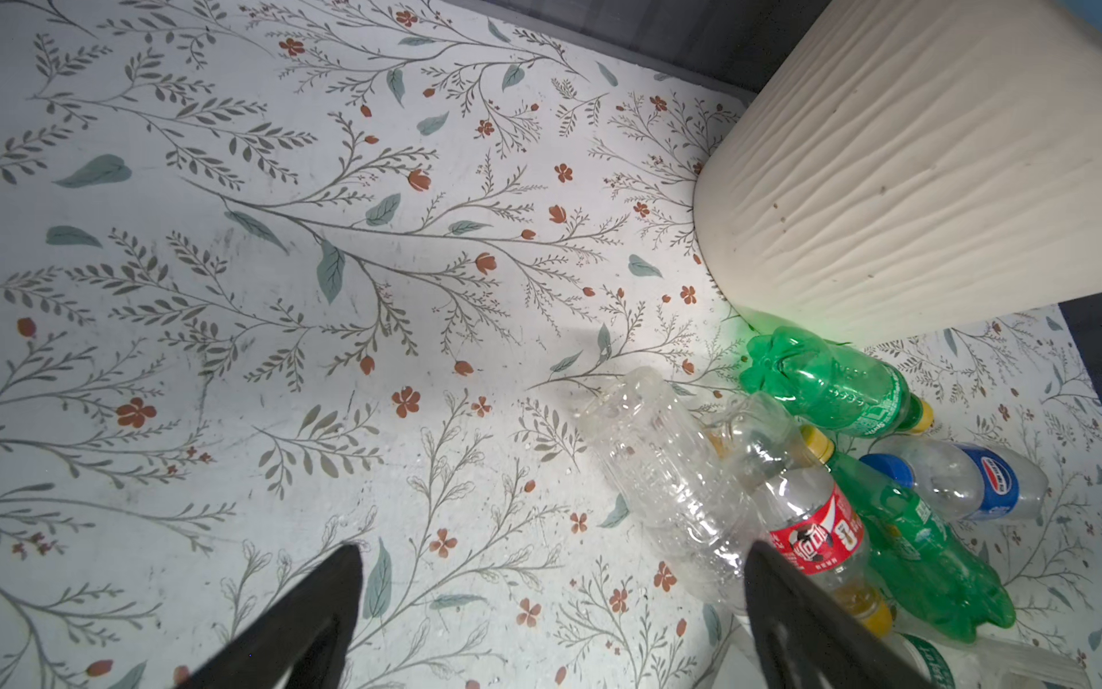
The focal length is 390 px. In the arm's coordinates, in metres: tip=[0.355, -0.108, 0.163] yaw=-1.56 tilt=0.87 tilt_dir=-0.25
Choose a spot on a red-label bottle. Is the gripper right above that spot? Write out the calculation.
Red-label bottle: pixel (817, 536)
Going straight down, the gripper lands at: (474, 530)
Error right in the picture ≈ 0.197 m
Error up in the picture ≈ -0.006 m
Picture right, in the arm's axes = (cos(yaw), sin(yaw)) = (cos(-1.56), sin(-1.56)) = (0.011, -1.000)
Picture up, in the arm's axes = (-sin(yaw), cos(yaw)) = (1.000, 0.011)
Move = error right × picture right + error up × picture up = 0.197 × (0.011, -1.000) + (-0.006) × (1.000, 0.011) = (-0.004, -0.197) m
Goal = tip + move = (0.355, -0.108) + (-0.004, -0.197) = (0.351, -0.305) m
Length of the move = √((-0.004)² + (-0.197)²) = 0.197 m
Lined up (within 0.02 m)? 0.197 ≥ 0.02, so no
